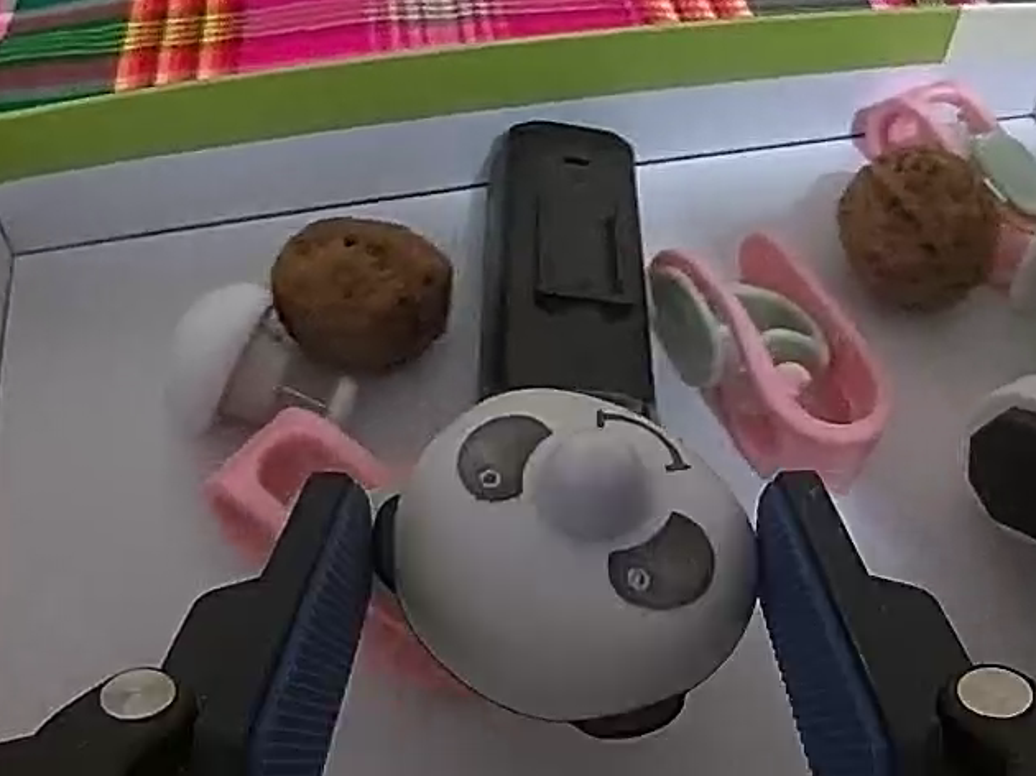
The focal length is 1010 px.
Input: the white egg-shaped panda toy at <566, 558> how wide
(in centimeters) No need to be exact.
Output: 4
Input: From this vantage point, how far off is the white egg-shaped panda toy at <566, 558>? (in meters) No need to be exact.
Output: 0.11
